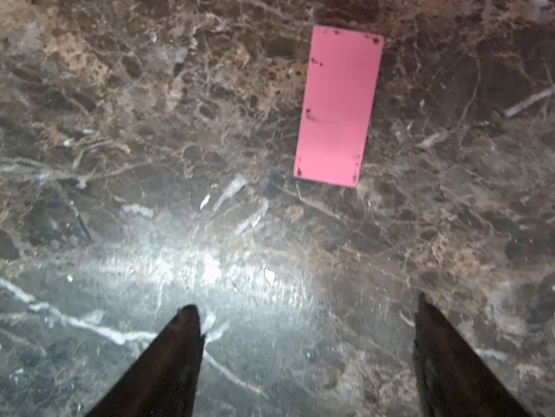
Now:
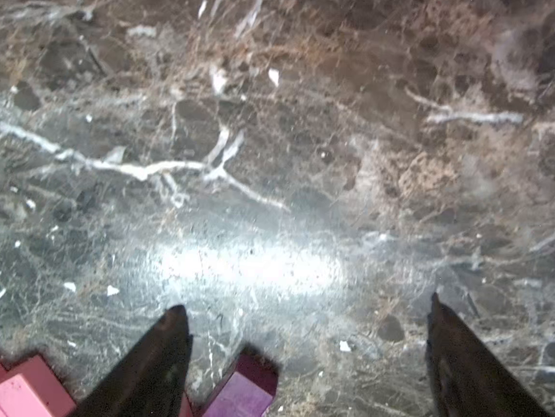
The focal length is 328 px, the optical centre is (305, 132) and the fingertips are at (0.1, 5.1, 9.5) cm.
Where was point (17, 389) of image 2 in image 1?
out of view
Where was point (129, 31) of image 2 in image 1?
[124, 207]
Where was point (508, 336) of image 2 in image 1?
out of view
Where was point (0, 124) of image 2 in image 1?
out of view
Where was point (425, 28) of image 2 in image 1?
[428, 263]
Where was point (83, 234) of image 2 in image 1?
[50, 382]
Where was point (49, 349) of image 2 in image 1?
out of view
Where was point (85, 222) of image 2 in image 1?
[53, 371]
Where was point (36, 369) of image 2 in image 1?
out of view
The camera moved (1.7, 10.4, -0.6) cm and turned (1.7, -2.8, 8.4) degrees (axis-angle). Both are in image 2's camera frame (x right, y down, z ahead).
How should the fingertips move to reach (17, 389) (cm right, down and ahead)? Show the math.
Match in image 1: out of view, so can't triangulate
Depth ≈ 20.8 cm
Right of the camera ≈ -18.4 cm
Down from the camera ≈ 15.2 cm
From the fingertips = (right, down, depth) − fingertips = (-18.4, 15.2, 20.8) − (0.1, 5.1, 9.5) = (-18.5, 10.1, 11.3) cm
Would closing now pinch that exact spot? no
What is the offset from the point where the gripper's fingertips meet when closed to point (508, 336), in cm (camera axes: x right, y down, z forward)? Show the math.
Match in image 1: out of view, so can't triangulate
Depth ≈ 19.1 cm
Right of the camera ≈ 11.9 cm
Down from the camera ≈ 11.1 cm
From the fingertips = (right, down, depth) − fingertips = (11.9, 11.1, 19.1) − (0.1, 5.1, 9.5) = (11.8, 6.0, 9.6) cm
Would closing now pinch that exact spot? no
